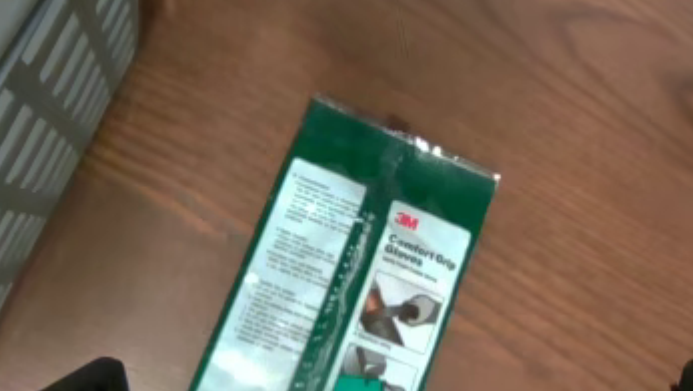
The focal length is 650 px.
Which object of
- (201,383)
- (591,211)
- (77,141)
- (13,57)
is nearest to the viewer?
(13,57)

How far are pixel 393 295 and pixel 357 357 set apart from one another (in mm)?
45

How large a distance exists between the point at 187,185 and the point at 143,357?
4.22 inches

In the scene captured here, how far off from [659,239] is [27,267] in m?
0.43

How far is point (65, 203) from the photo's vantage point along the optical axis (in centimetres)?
40.9

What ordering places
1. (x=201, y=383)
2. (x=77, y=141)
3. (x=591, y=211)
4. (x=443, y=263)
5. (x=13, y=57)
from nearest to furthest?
(x=13, y=57)
(x=77, y=141)
(x=201, y=383)
(x=443, y=263)
(x=591, y=211)

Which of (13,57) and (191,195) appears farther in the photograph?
(191,195)

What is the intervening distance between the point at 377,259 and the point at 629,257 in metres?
0.20

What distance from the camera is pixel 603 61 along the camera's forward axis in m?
0.48

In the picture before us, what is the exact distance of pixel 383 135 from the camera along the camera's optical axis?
0.44 metres

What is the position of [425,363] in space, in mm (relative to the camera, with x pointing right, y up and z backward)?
(52, -108, -424)

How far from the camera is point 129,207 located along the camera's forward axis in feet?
1.36

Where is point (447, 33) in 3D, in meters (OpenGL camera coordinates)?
(0.074, 0.118, -0.465)

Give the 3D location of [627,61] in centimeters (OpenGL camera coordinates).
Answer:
(22.1, 10.5, -48.9)

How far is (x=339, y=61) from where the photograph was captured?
1.471 feet

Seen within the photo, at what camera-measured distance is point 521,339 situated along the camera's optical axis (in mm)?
449

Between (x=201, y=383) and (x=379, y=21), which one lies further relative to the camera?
(x=379, y=21)

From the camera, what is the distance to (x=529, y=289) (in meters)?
0.45

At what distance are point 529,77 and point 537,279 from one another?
14.9 cm

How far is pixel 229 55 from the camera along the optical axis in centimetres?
43.6

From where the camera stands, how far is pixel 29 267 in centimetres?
40.2

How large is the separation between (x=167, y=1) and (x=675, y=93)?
387mm

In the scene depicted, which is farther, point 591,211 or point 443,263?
point 591,211
